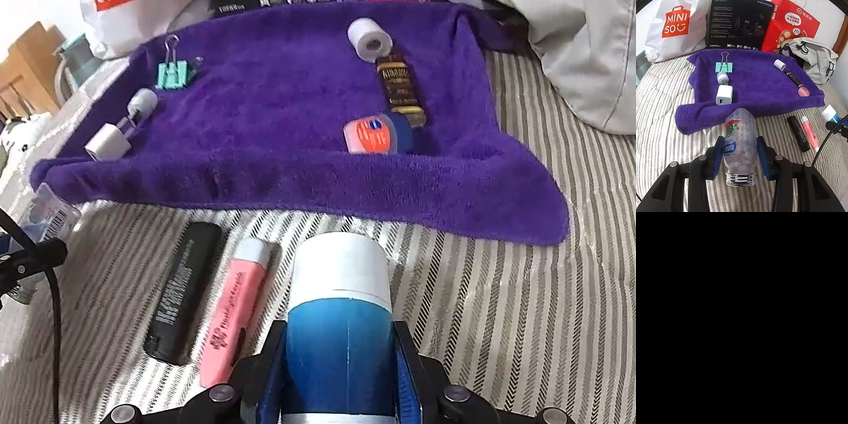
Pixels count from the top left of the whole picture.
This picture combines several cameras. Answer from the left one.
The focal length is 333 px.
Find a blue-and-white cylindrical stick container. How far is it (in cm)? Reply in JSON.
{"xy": [341, 337], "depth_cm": 9.6}
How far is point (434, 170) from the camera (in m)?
0.14
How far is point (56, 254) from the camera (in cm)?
15.9
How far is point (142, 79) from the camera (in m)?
0.27
